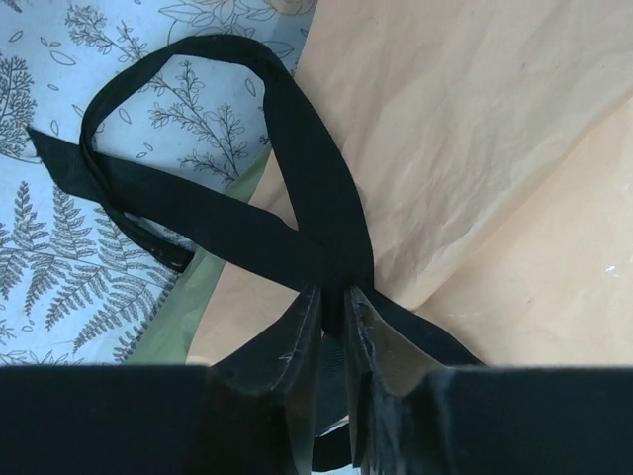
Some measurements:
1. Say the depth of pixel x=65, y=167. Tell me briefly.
212 mm or so.
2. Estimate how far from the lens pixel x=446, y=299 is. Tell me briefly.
The depth is 205 mm.
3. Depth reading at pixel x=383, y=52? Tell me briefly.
Around 162 mm.
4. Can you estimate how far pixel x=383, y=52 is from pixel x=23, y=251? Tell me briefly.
Roughly 198 mm.
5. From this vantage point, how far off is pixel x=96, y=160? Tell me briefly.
Maybe 211 mm.
